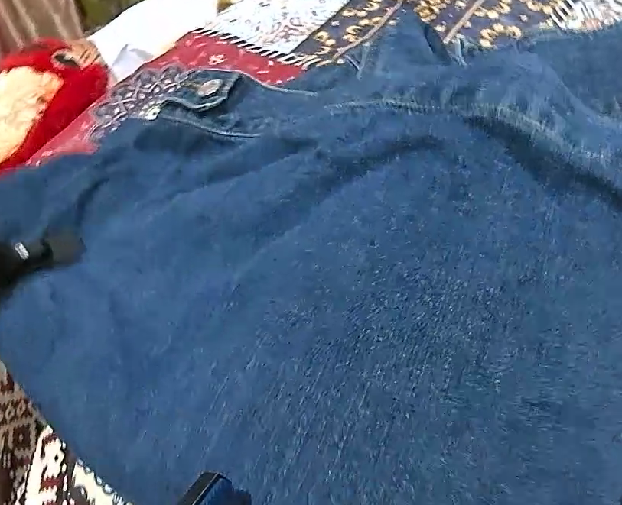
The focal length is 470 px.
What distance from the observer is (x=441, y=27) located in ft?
1.159

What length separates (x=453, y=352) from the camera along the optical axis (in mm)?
132

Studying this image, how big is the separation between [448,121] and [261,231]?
0.280 feet

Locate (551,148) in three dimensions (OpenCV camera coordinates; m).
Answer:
(0.089, -0.043, 0.160)

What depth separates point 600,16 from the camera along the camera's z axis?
334 millimetres

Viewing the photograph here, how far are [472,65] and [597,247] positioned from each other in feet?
0.326

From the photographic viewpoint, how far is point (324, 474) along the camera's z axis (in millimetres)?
122

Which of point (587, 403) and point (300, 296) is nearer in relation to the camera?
point (587, 403)

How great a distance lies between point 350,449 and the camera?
0.124 m

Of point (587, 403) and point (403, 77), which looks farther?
point (403, 77)

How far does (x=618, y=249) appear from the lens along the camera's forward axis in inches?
5.35

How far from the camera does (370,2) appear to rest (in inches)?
16.28

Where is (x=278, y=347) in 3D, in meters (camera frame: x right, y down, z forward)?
(-0.011, 0.030, 0.150)

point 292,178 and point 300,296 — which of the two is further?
point 292,178

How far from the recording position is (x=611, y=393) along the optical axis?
0.375 feet

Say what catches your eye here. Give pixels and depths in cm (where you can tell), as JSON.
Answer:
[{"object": "red plush toy", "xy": [14, 113]}, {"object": "blue denim jacket", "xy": [444, 295], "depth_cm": 14.3}]

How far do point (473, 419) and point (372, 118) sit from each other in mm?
129

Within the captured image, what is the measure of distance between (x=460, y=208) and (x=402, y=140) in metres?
0.041
